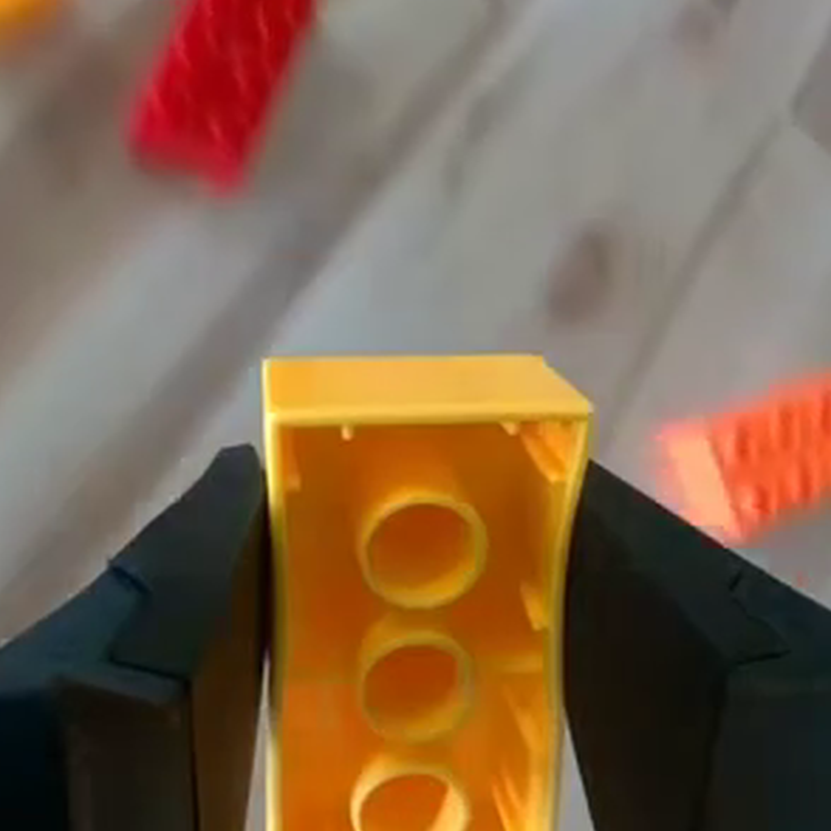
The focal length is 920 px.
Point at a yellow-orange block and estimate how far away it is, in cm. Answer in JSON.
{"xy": [425, 448], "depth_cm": 9.1}
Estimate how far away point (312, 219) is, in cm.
25.7
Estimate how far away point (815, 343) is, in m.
0.296
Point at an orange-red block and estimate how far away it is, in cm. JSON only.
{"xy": [758, 459], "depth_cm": 25.6}
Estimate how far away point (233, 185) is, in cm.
25.2
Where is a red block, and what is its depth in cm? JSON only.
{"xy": [250, 9], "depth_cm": 24.1}
